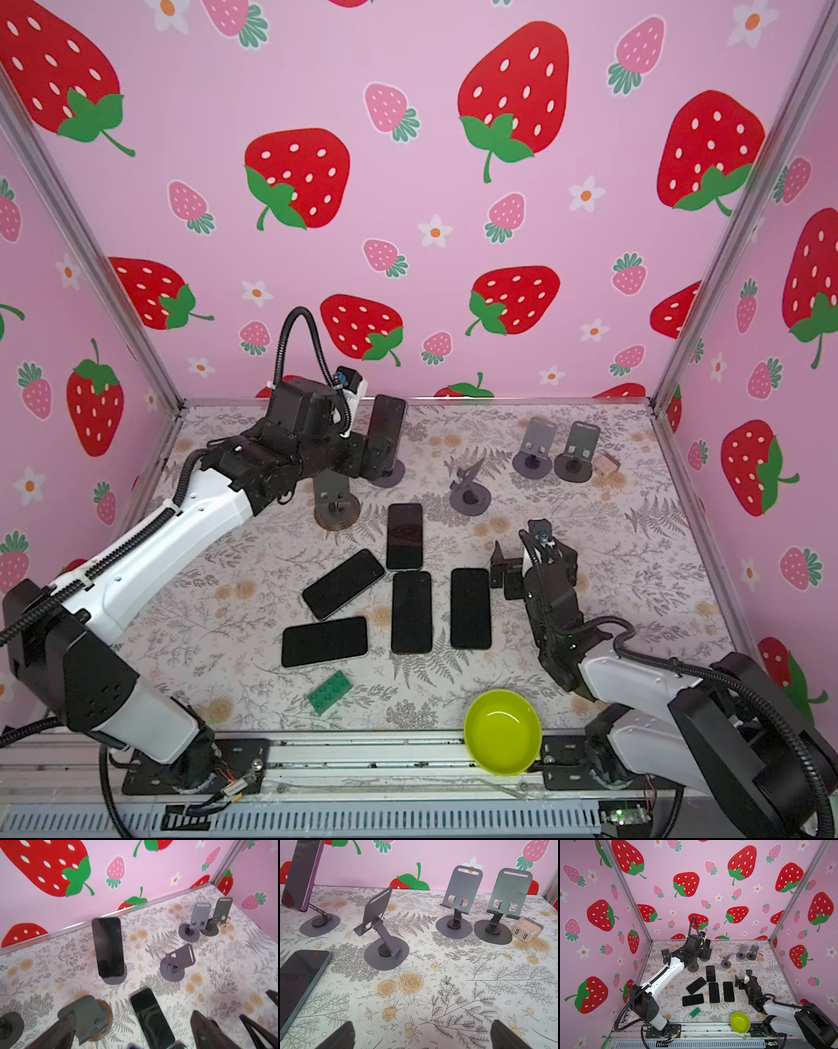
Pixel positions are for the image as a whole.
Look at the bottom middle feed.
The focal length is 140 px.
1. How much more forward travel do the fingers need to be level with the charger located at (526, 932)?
Approx. 209 millimeters.
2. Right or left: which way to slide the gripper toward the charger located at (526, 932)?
Right.
